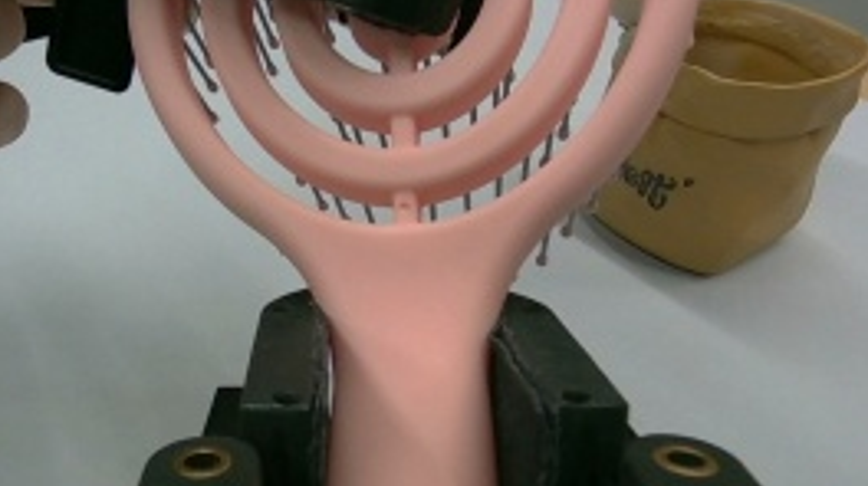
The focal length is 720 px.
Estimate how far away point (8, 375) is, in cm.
25.5
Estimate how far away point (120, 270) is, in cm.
29.5
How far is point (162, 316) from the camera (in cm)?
27.2
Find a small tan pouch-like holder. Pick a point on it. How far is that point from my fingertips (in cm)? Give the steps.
Where the fingertips would meet: at (393, 346), depth ≈ 11.2 cm
Small tan pouch-like holder: at (708, 195), depth ≈ 24.5 cm
Ahead = object depth - fingertip depth = 24.5 - 11.2 = 13.3 cm
Right of the fingertips ≈ 11.9 cm
Down from the fingertips ≈ -4.4 cm
Distance = sqrt(ahead^2 + right^2 + down^2) = sqrt(13.3^2 + 11.9^2 + (-4.4)^2) = 18.4 cm
